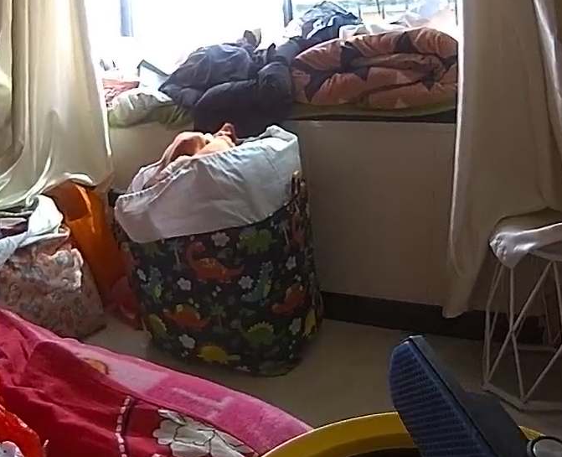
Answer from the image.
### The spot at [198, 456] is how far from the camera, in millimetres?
351 mm.

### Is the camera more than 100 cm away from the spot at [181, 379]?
No.

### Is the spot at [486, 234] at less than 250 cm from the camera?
Yes.

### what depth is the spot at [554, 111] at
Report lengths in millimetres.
1071 mm.

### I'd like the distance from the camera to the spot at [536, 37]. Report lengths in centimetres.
106.1 cm.

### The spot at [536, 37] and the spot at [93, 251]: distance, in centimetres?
150.3 cm.

